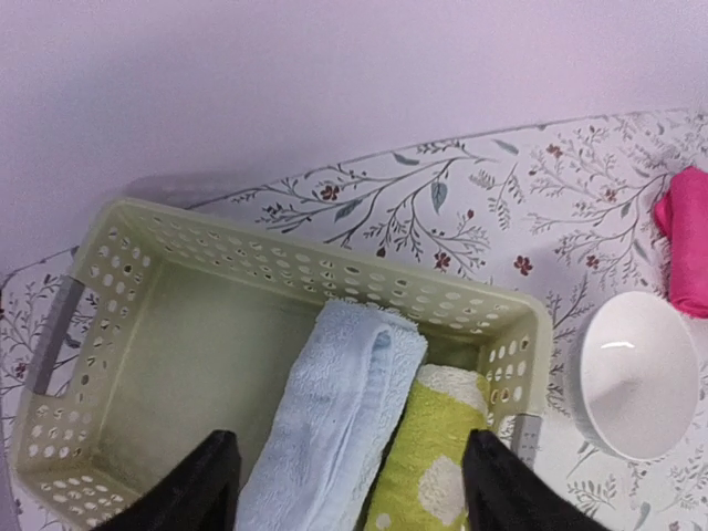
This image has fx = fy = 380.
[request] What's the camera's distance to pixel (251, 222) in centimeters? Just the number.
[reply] 30.8
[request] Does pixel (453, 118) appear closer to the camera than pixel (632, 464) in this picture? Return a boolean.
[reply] False
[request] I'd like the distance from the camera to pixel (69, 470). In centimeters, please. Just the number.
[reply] 19.4
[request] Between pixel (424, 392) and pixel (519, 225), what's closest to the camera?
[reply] pixel (424, 392)
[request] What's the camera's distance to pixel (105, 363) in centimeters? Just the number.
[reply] 23.6
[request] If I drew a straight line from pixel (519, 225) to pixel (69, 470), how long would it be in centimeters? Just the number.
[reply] 41.5
